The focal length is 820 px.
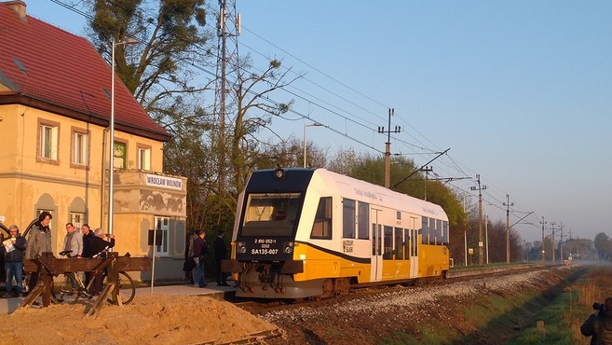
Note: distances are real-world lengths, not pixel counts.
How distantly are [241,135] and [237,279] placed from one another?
1970 cm

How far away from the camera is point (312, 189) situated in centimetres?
1982

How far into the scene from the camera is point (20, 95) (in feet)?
87.4

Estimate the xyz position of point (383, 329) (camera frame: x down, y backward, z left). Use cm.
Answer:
(348, -1817, -171)

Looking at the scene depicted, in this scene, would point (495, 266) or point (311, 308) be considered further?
point (495, 266)

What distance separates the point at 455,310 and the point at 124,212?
13.4 m

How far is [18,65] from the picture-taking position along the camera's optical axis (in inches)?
1152

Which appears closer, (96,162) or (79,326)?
(79,326)

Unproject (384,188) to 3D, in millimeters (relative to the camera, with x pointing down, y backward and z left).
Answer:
(529, -26343, -2484)

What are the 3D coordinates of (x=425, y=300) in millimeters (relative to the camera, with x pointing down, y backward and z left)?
(3746, -24025, -3467)

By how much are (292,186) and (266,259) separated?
1.93 m

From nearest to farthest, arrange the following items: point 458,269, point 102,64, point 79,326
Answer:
1. point 79,326
2. point 102,64
3. point 458,269

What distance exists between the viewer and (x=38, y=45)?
108ft

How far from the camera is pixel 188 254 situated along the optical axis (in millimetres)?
28922

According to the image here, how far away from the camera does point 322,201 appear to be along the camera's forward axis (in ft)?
65.8

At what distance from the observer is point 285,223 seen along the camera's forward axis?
19558mm

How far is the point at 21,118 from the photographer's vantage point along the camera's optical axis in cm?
2708

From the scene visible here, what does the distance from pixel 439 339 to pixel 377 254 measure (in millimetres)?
4585

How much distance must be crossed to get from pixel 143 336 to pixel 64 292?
645 centimetres

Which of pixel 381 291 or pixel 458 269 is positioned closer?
pixel 381 291

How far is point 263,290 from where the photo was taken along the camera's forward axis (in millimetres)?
19436

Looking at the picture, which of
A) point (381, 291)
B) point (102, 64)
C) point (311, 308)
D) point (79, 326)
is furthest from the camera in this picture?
point (102, 64)

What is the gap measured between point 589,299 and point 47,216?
2262 centimetres
